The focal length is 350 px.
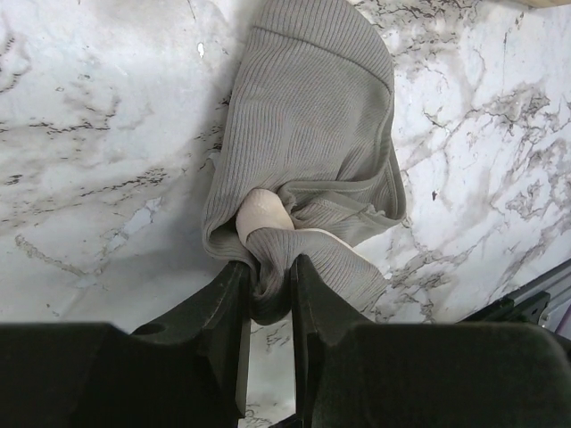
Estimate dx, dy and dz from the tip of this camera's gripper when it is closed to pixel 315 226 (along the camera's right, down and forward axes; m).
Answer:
(0.020, -0.015, 0.023)

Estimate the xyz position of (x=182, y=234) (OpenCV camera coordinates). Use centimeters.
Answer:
(-4.6, 0.7, 15.3)

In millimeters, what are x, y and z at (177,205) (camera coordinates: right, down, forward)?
(-47, -5, 148)

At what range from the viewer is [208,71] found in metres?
0.14

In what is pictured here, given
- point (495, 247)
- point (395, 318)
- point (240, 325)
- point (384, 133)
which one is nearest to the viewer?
point (240, 325)

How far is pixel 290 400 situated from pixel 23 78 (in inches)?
8.70

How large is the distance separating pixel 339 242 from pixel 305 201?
26 millimetres

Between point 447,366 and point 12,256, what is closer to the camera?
point 447,366

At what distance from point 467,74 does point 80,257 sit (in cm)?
25.2

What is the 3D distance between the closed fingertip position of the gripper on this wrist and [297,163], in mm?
48

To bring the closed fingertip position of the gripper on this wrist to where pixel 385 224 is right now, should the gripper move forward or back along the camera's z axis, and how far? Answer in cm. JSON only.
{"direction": "forward", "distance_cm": 5.1}

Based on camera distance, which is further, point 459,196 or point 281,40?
point 459,196

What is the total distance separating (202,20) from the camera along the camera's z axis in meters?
0.13

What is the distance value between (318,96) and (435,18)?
10.8cm

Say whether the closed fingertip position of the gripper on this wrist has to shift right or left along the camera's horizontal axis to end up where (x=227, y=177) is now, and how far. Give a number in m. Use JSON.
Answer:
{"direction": "left", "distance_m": 0.018}

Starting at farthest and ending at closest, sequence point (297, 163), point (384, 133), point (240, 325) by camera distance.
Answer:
point (384, 133) > point (297, 163) > point (240, 325)

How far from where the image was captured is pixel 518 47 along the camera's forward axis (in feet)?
0.86

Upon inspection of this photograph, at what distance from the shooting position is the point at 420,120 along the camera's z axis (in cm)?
22.1

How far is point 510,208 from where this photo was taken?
335 millimetres

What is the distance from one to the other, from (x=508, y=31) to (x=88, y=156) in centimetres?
28.2

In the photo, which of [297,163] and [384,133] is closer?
[297,163]

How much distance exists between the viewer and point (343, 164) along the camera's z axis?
0.18 m

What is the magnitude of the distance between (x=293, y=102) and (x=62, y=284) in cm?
11.7

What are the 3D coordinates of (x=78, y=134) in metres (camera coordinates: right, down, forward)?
(-0.073, -0.029, 0.120)

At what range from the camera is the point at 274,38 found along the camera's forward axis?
14.0 cm

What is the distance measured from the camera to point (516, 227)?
35.5 centimetres

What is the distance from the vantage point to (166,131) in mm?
137
